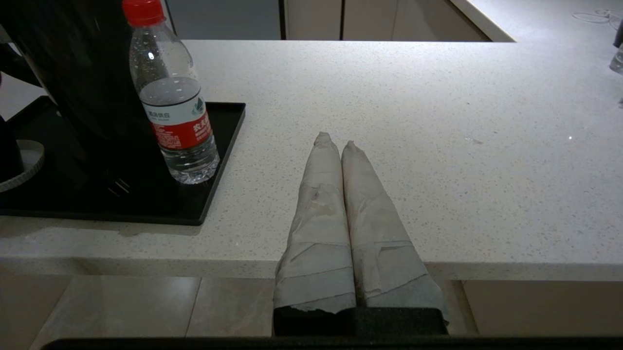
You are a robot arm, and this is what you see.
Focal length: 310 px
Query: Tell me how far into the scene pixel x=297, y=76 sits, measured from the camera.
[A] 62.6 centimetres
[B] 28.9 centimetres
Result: A
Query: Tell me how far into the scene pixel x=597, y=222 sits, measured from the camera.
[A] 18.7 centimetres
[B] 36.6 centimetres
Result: B
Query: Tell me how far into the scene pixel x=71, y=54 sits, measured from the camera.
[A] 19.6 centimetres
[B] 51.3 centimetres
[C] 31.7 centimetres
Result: C
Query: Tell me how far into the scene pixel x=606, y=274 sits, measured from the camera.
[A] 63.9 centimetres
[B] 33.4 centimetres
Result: B
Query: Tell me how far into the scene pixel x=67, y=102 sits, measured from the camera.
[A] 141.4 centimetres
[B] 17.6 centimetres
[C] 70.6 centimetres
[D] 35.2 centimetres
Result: D
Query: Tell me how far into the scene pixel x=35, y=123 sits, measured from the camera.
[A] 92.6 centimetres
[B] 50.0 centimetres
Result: B
